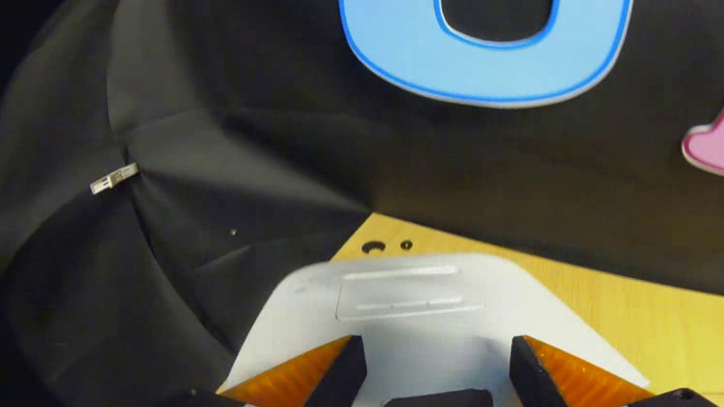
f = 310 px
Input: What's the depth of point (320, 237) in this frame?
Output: ~67.9 centimeters
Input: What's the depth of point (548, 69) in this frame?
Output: ~23.2 centimeters
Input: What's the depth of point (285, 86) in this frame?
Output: ~40.5 centimeters
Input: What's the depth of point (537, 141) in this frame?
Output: ~30.3 centimeters
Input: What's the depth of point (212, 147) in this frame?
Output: ~53.5 centimeters
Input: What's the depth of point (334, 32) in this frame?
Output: ~31.0 centimeters
